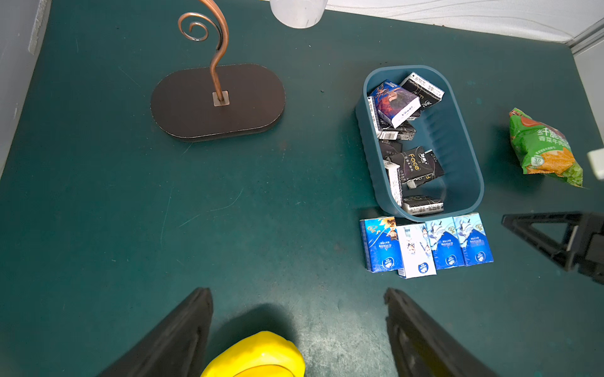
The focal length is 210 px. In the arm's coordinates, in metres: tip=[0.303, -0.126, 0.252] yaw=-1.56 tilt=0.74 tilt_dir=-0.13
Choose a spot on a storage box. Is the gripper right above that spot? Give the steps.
Storage box: at (454, 138)
Spot straight below the gripper: (279, 261)
Offset right in the picture ≈ 0.281 m
Offset up in the picture ≈ 0.182 m
Picture right, in the arm's axes = (cos(yaw), sin(yaw)) = (cos(-1.56), sin(-1.56)) = (0.011, -1.000)
Picture up, in the arm's axes = (-sin(yaw), cos(yaw)) = (1.000, 0.011)
Move = offset right * picture right + offset up * picture up = 0.281 * (0.011, -1.000) + 0.182 * (1.000, 0.011) = (0.185, -0.279) m
New position = tip + move = (0.303, -0.126) + (0.185, -0.279) = (0.488, -0.405) m
Distance to move = sqrt(0.185^2 + (-0.279)^2) = 0.335 m
Lined up (within 0.02 m)? 0.335 >= 0.02, so no
